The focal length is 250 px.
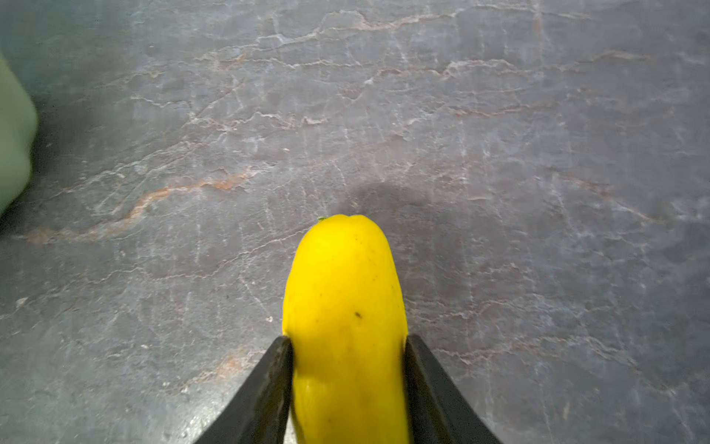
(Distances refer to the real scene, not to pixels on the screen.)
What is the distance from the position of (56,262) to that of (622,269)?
329 mm

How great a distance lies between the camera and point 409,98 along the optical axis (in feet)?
0.507

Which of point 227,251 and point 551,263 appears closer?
point 551,263

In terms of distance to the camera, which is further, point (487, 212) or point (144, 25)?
point (144, 25)

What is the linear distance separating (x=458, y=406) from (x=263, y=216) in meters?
0.126

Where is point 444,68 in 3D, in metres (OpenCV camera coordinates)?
(0.060, -0.084, 0.156)

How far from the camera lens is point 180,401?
0.442 ft

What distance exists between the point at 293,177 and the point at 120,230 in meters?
0.119

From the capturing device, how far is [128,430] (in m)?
0.135

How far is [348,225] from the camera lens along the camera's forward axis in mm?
101

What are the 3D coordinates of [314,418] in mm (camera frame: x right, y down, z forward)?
(-11, 60, 78)

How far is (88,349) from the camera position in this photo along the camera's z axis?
5.83 inches

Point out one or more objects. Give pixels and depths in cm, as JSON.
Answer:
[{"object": "yellow fruit", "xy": [346, 307], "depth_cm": 8.3}]

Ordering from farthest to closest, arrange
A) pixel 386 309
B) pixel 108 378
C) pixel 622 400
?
pixel 108 378
pixel 622 400
pixel 386 309

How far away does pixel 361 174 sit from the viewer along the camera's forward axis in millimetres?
148

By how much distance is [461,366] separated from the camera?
0.121m

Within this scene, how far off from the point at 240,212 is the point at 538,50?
203mm

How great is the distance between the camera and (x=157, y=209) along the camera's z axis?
6.36 inches
